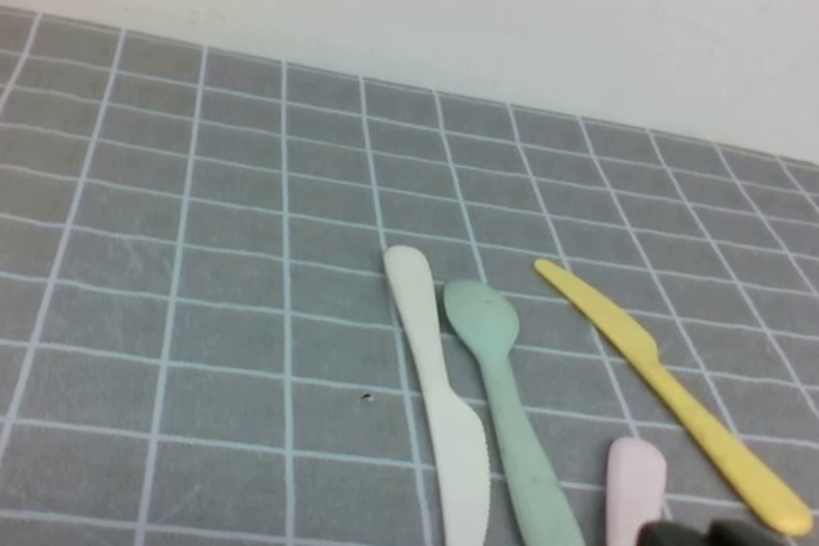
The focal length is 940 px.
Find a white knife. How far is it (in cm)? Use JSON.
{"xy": [438, 399], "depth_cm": 38.7}
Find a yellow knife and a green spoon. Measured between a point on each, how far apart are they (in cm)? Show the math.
Yellow knife: at (671, 393), depth ~ 42.6 cm
Green spoon: at (514, 419), depth ~ 39.0 cm
Gap in the image plane ~ 7.8 cm
Depth gap = 42.6 - 39.0 = 3.6 cm
Total distance = sqrt(gap in the image plane**2 + depth gap**2) = sqrt(7.8**2 + 3.6**2) = 8.6 cm
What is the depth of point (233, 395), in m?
0.367
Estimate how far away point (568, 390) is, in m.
0.418
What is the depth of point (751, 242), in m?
0.561
